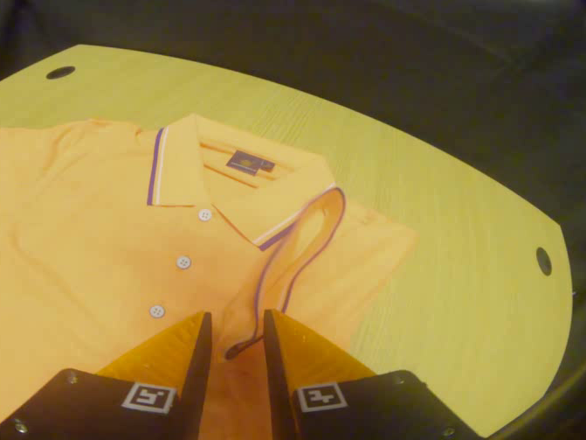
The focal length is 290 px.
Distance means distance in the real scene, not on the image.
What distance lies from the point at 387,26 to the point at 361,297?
375mm

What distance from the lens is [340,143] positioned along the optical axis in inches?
12.91

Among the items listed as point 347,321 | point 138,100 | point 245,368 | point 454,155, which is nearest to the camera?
point 245,368

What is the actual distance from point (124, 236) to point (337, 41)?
383mm

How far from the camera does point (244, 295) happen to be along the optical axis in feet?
0.57

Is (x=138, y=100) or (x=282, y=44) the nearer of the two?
(x=138, y=100)

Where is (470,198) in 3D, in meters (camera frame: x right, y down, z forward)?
(0.259, -0.027, 0.342)

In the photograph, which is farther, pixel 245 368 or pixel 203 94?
pixel 203 94

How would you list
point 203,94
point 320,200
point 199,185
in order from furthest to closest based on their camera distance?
1. point 203,94
2. point 320,200
3. point 199,185

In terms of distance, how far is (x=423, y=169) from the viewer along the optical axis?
34.8 centimetres

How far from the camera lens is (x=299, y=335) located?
12.5 cm

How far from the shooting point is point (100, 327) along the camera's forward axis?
12.7 centimetres

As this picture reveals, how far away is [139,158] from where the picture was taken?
21.2 centimetres

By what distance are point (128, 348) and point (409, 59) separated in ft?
1.53

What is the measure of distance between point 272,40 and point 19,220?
41.5cm

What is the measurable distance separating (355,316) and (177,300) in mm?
124

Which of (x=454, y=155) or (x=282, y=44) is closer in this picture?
(x=282, y=44)

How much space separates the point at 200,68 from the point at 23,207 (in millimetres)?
368

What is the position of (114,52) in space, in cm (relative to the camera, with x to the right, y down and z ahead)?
(-34.1, -38.0, 37.3)

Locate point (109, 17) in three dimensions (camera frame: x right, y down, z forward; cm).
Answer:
(-34.3, -45.8, 31.8)

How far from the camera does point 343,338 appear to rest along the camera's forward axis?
0.17 m

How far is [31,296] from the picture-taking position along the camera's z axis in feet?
0.37

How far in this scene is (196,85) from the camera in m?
0.34
